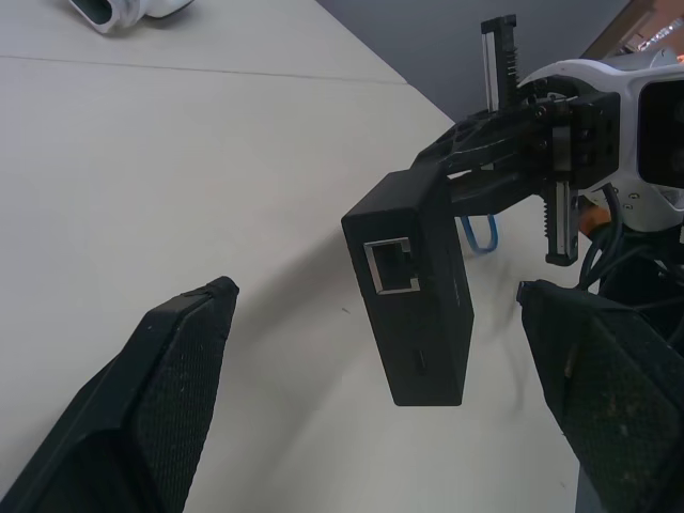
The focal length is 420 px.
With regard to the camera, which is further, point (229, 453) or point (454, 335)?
point (229, 453)

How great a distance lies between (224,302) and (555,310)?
0.072m

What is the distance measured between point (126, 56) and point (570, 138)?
0.280 m

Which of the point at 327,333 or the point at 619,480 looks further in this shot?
the point at 327,333

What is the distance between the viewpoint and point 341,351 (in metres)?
0.213

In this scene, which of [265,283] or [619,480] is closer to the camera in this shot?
[619,480]

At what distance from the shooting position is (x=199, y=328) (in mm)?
80

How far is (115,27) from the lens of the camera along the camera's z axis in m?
0.296

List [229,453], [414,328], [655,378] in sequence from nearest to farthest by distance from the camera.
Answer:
[655,378] → [414,328] → [229,453]

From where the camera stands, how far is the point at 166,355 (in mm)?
66

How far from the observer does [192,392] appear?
75 mm

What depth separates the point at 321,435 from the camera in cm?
17.7

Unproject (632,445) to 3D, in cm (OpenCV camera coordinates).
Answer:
(4.4, 2.8, 6.3)

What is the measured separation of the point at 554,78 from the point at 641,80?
3.4 centimetres

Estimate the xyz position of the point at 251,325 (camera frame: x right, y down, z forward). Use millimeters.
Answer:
(-42, 31, 195)

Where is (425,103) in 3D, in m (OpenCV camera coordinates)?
(0.127, -0.235, 0.634)

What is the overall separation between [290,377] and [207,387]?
0.107m

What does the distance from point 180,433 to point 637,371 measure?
73mm

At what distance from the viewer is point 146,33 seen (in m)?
0.318

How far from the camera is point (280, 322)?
0.672 feet

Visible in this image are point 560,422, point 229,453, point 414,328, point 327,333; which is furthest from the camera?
point 327,333

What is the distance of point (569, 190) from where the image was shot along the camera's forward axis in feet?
0.583

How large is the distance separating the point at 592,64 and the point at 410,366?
0.161 m
